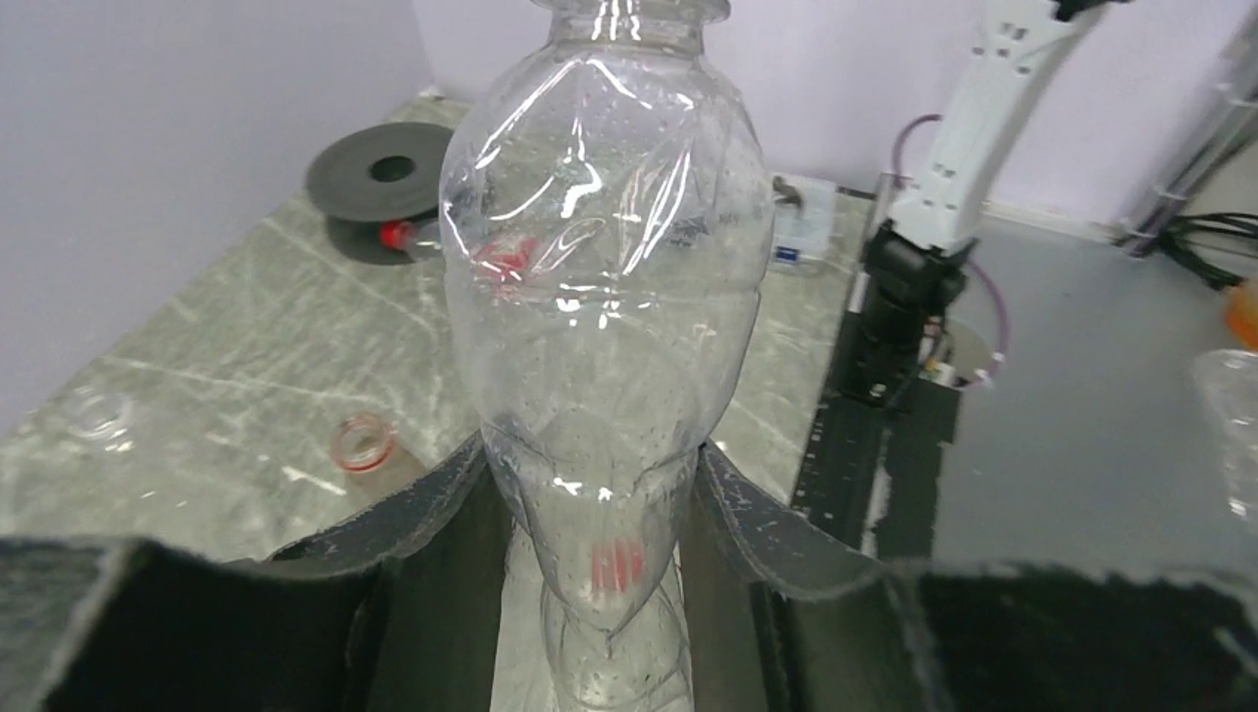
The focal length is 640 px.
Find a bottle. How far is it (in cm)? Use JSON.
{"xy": [608, 193], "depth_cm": 8.6}
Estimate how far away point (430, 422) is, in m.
0.609
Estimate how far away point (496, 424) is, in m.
0.097
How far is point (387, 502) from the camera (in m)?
0.095
